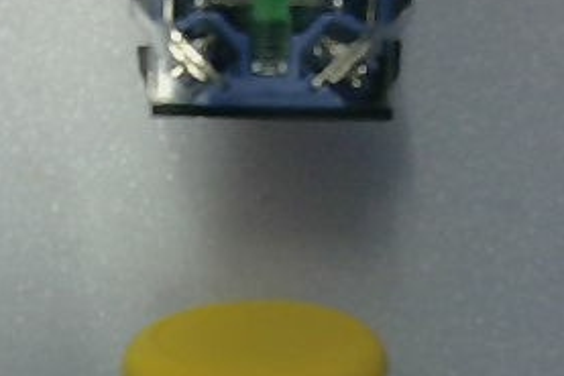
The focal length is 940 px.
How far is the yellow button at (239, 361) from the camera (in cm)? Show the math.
Physical span ~ 3.9 cm
Edges: (125, 361), (385, 361)
Span in pixels = 385 - 125 = 260 px
Depth = focal length * physical span / span in pixels = 940 * 3.9 / 260 = 14.1 cm
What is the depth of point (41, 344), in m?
0.161
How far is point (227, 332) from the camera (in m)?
0.145
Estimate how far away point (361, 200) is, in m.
0.157
